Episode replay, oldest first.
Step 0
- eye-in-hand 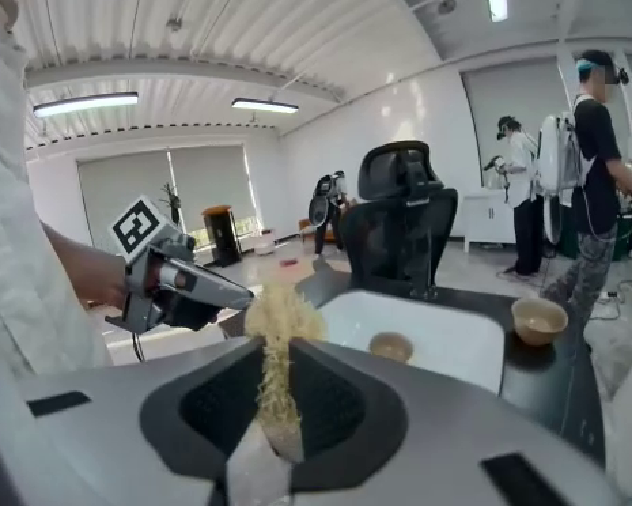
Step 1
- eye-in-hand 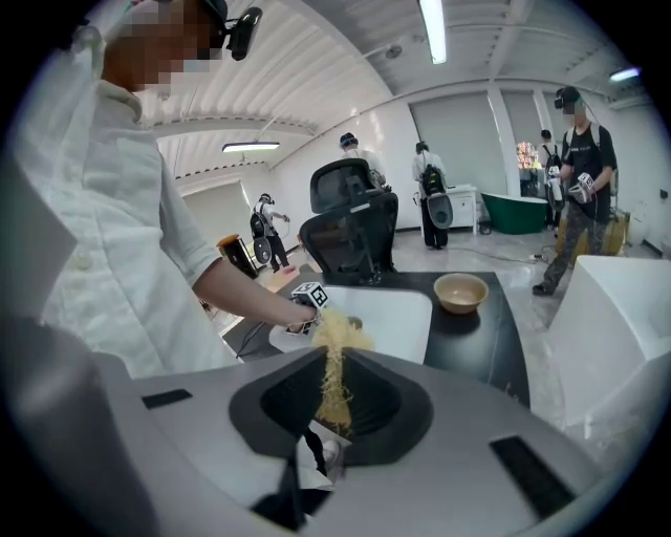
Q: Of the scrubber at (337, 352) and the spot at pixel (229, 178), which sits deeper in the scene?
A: the spot at pixel (229, 178)
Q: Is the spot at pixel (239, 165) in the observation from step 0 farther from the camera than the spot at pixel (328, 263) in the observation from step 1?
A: yes
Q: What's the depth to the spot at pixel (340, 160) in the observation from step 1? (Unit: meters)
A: about 0.57 m
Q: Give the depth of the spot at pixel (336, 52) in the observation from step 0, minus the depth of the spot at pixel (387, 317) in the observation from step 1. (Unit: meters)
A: 1.60 m
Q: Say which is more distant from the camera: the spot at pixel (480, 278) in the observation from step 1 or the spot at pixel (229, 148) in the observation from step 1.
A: the spot at pixel (229, 148) in the observation from step 1
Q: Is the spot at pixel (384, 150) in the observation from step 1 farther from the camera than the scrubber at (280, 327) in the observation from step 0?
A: yes
